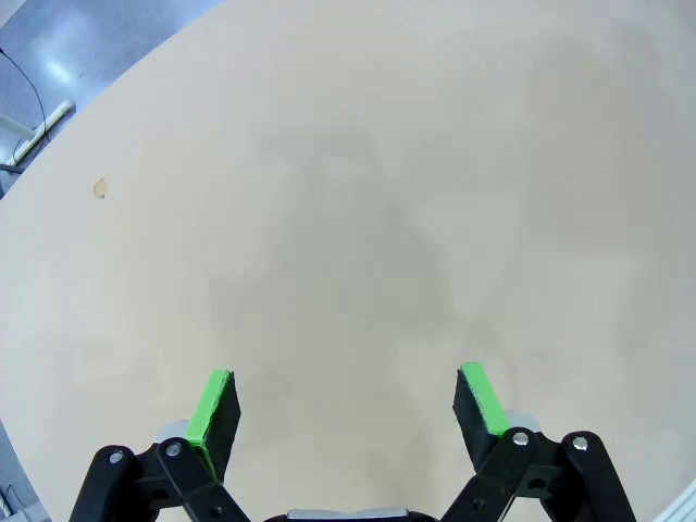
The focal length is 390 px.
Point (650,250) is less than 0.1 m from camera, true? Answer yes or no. No
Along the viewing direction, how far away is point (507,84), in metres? 0.261 m
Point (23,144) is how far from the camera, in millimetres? 1345 mm
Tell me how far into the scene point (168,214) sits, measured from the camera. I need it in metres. 0.279 m
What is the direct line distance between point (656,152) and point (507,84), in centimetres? 13.9 cm
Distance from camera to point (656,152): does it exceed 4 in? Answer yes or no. Yes
